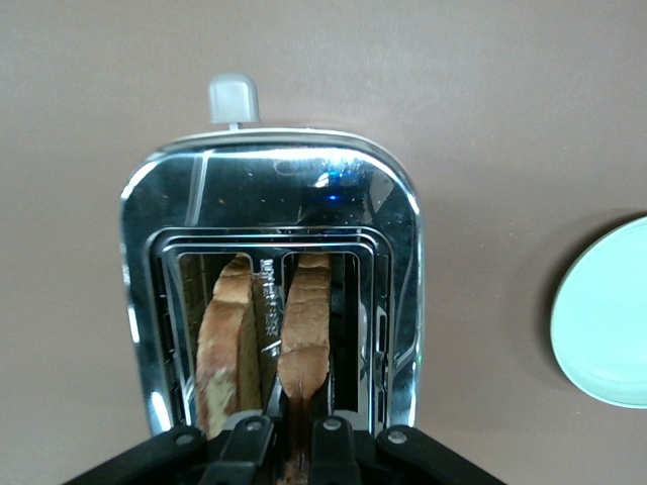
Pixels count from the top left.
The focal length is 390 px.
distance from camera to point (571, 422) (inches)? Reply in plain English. 16.4 inches, roughly.
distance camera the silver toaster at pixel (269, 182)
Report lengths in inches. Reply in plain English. 6.9 inches.
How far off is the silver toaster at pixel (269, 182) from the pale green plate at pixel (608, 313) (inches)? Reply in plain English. It's about 14.5 inches.
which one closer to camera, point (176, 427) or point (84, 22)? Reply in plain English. That's point (176, 427).
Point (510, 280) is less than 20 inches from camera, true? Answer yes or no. Yes
